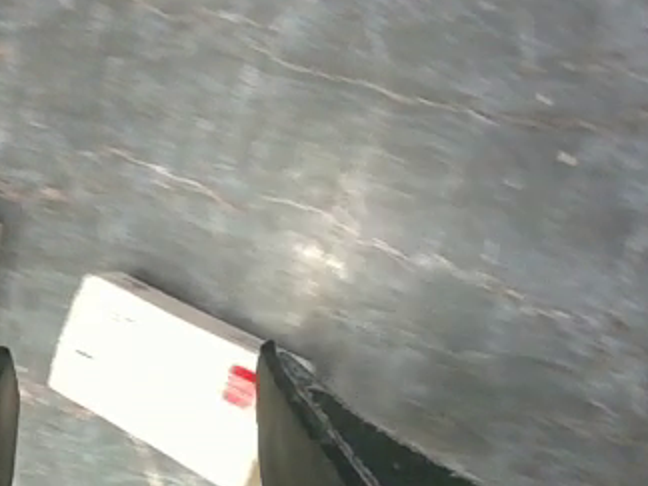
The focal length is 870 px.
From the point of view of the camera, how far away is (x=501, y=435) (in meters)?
0.182

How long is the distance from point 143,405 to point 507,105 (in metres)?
0.100

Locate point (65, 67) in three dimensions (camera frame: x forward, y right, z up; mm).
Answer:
(222, -69, 47)

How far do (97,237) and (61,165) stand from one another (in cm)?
2.3

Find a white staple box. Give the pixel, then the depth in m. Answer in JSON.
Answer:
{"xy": [161, 375], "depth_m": 0.191}

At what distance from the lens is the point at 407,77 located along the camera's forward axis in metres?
0.191

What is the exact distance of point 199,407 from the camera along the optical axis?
187 mm

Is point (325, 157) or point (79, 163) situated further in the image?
point (79, 163)

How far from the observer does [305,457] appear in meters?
0.105

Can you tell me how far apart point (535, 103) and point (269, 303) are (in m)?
0.069

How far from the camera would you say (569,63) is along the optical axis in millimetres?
181

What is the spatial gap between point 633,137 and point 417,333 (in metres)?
0.055

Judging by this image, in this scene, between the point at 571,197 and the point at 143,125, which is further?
the point at 143,125

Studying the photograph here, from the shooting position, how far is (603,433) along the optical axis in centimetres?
17.6

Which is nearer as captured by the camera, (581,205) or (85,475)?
(581,205)

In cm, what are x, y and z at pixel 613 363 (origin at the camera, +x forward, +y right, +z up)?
(17.6, 5.3, -2.3)

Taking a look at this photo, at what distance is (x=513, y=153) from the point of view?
18.4 cm

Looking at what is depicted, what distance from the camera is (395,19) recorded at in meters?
0.193
